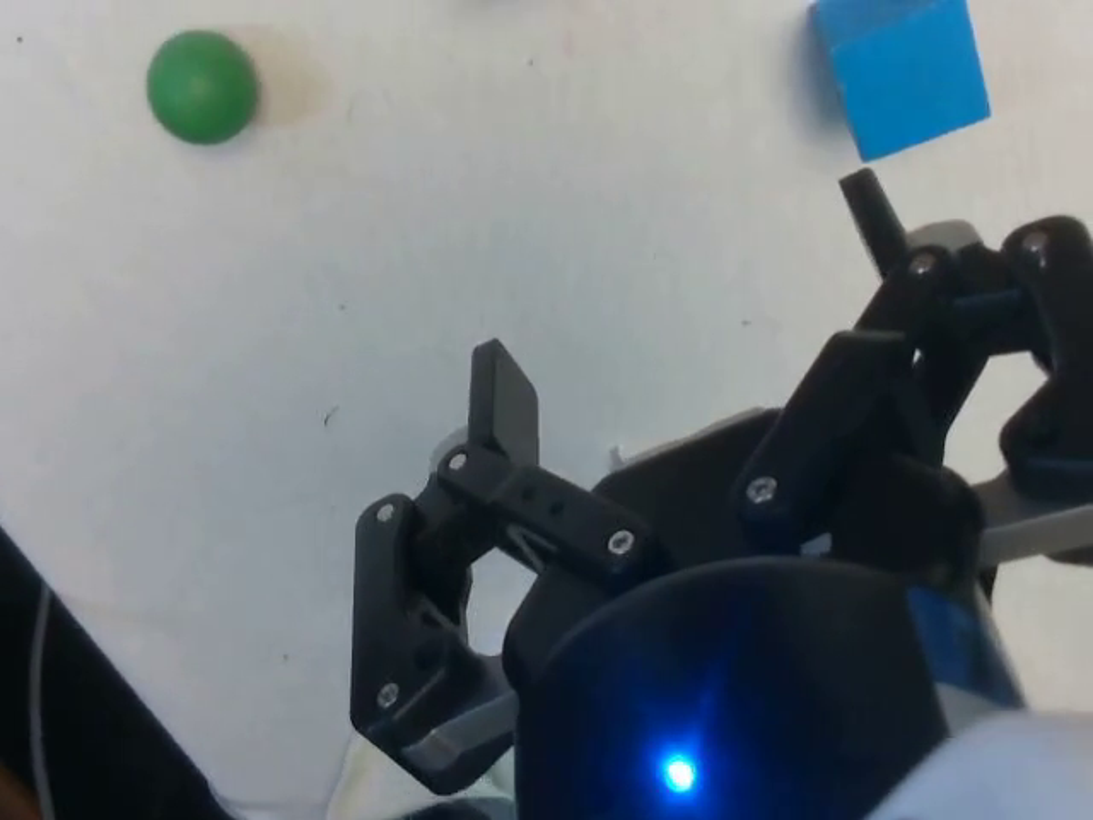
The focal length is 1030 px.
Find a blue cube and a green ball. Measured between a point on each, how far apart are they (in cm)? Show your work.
Blue cube: pixel (904, 70), depth ~ 37.9 cm
Green ball: pixel (204, 86), depth ~ 40.7 cm
Difference across the image ~ 26.3 cm
Depth difference = 40.7 - 37.9 = 2.8 cm
Straight-line distance = sqrt(difference across the image**2 + depth difference**2) = sqrt(26.3**2 + 2.8**2) = 26.4 cm
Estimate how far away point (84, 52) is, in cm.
44.1
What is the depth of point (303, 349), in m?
0.533
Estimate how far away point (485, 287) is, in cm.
50.4
